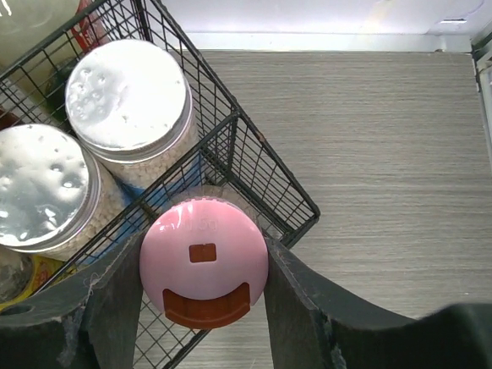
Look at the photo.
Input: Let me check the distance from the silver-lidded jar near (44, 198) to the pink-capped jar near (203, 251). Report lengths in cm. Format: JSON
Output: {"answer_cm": 7.6}
